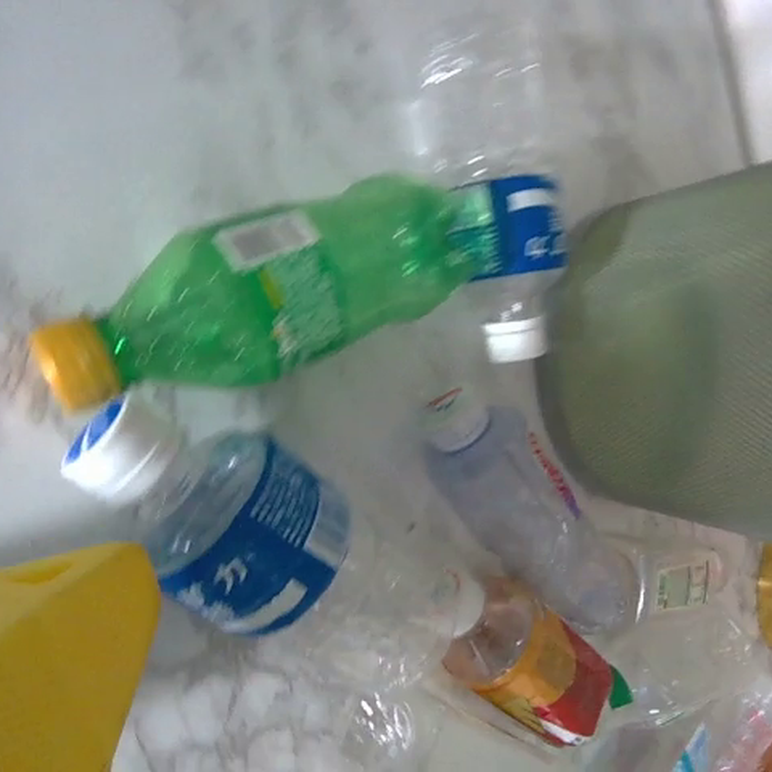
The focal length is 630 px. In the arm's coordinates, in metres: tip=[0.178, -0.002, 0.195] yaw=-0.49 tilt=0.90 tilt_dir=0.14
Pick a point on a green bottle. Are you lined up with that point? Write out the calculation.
Green bottle: at (274, 298)
Where the gripper would land, going straight down: (152, 463)
Error right in the image: about 0.035 m
Error up in the image: about 0.053 m
Image right, in the arm's axes = (cos(yaw), sin(yaw)) = (cos(-0.49), sin(-0.49)) = (0.882, -0.471)
Image up, in the arm's axes = (-sin(yaw), cos(yaw)) = (0.471, 0.882)
Move = error right * image right + error up * image up = 0.035 * (0.882, -0.471) + 0.053 * (0.471, 0.882) = (0.056, 0.030) m
New position = tip + move = (0.178, -0.002) + (0.056, 0.030) = (0.234, 0.028) m
Length of the move = sqrt(0.056^2 + 0.030^2) = 0.064 m
Lined up (within 0.02 m)? 0.064 >= 0.02, so no
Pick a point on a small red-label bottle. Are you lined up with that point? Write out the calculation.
Small red-label bottle: at (539, 668)
Where the gripper would land, going straight down: (152, 463)
Error right in the image: about 0.175 m
Error up in the image: about -0.120 m
Image right, in the arm's axes = (cos(yaw), sin(yaw)) = (cos(-0.49), sin(-0.49)) = (0.882, -0.471)
Image up, in the arm's axes = (-sin(yaw), cos(yaw)) = (0.471, 0.882)
Move = error right * image right + error up * image up = 0.175 * (0.882, -0.471) + (-0.120) * (0.471, 0.882) = (0.098, -0.188) m
New position = tip + move = (0.178, -0.002) + (0.098, -0.188) = (0.276, -0.190) m
Length of the move = sqrt(0.098^2 + (-0.188)^2) = 0.212 m
Lined up (within 0.02 m)? 0.212 >= 0.02, so no
